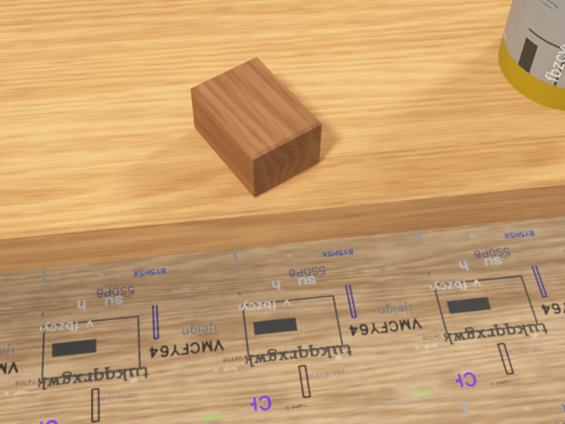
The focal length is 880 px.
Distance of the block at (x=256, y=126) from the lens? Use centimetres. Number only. 39.2
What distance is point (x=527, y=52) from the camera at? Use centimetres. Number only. 42.8
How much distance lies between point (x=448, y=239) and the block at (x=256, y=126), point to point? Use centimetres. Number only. 111.7
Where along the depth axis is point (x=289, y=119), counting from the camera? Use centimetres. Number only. 39.5
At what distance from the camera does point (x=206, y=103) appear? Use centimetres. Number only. 40.1
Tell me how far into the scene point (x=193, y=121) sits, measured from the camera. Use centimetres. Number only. 42.6
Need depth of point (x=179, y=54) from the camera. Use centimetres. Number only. 46.2
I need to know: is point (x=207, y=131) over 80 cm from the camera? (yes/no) no
